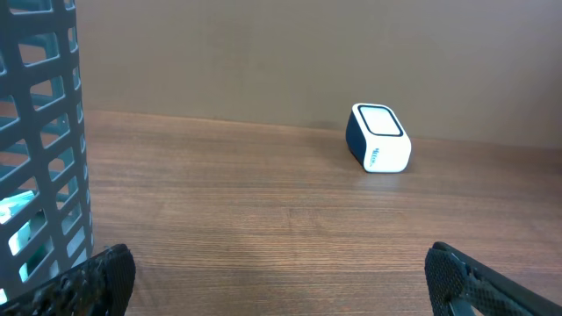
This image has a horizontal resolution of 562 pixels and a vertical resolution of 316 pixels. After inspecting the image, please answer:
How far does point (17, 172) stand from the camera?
0.137m

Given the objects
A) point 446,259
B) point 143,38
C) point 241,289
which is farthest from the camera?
point 143,38

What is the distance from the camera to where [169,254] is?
29.6 cm

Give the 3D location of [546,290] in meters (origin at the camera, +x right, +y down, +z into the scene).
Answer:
(0.303, 0.152, 0.325)

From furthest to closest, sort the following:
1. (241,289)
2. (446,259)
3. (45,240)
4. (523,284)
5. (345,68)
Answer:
(345,68)
(523,284)
(241,289)
(45,240)
(446,259)

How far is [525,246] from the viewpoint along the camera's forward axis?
38.8 centimetres

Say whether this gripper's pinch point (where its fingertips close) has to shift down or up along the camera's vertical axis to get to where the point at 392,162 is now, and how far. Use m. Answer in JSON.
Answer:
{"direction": "up", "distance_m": 0.026}

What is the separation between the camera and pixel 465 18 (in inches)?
21.90

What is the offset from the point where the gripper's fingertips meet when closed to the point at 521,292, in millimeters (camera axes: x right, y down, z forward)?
(55, -3, -31)

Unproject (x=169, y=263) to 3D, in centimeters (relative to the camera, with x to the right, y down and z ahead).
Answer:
(-11.5, 10.6, 28.6)

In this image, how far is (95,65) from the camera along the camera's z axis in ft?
1.726

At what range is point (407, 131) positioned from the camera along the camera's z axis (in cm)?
67.6

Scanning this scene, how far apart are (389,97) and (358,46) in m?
0.139

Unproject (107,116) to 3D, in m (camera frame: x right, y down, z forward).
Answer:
(-0.338, -0.082, 0.547)

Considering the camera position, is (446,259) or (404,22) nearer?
(446,259)

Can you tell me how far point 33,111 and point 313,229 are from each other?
0.969 ft

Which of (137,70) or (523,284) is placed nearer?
(523,284)

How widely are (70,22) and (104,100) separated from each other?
46.5 centimetres

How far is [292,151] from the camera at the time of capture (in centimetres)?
53.3

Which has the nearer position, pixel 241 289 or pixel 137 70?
pixel 241 289

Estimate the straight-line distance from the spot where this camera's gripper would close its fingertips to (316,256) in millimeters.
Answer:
243

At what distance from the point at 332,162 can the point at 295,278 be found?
261 mm

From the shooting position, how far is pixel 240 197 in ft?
1.289

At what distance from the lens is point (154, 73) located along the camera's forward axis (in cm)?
54.6

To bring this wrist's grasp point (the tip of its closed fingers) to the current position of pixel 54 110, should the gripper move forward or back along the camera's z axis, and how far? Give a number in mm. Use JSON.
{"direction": "forward", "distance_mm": 62}

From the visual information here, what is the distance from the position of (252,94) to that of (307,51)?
0.457ft

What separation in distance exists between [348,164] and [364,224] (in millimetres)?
157
